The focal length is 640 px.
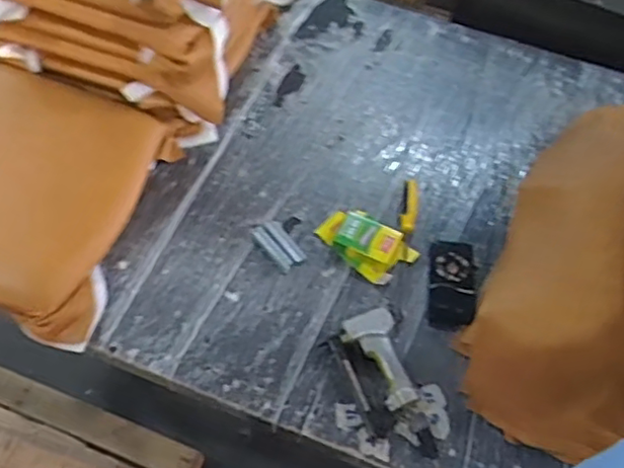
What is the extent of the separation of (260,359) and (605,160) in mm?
701

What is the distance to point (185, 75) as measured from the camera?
3.789ft

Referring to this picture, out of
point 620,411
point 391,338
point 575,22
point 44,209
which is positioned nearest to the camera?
point 620,411

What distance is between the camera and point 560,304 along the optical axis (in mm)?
970

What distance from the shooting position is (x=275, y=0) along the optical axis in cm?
144.5

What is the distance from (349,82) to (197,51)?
1.294 feet

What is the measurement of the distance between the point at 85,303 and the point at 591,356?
0.81 m

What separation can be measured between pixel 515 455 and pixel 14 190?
97.9 centimetres

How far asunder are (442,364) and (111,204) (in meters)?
0.68

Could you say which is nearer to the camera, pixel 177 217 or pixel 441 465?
pixel 441 465

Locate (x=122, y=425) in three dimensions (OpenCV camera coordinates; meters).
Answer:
(-0.485, 0.490, 1.626)

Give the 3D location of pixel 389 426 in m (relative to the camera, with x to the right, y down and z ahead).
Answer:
(0.122, 0.304, 1.004)

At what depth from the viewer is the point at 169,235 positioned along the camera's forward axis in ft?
3.84

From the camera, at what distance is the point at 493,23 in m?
1.44

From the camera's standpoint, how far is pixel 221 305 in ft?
3.65

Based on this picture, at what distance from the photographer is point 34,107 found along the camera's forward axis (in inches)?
47.63

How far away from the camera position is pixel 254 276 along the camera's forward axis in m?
1.15

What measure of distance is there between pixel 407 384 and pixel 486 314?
173mm

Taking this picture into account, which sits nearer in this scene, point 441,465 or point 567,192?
point 441,465

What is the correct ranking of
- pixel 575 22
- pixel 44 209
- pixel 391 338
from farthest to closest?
pixel 575 22
pixel 44 209
pixel 391 338

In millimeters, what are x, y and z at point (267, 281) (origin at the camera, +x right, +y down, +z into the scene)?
(-79, 85, 1146)

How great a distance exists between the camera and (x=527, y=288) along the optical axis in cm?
98.3

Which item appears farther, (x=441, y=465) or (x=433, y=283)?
(x=433, y=283)
